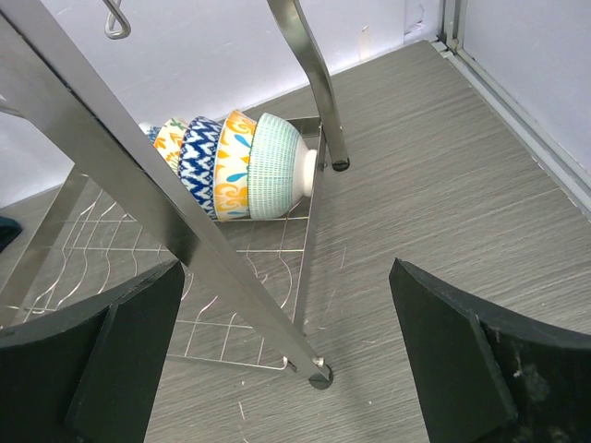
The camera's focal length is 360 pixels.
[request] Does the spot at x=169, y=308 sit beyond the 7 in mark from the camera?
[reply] no
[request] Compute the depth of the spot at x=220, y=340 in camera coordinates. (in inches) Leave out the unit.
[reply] 15.4
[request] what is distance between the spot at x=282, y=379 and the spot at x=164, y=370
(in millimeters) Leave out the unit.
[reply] 134
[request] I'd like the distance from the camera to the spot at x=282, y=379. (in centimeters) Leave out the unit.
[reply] 35.0
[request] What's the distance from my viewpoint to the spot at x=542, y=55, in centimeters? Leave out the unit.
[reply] 42.3
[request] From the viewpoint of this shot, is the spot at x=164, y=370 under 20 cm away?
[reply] no
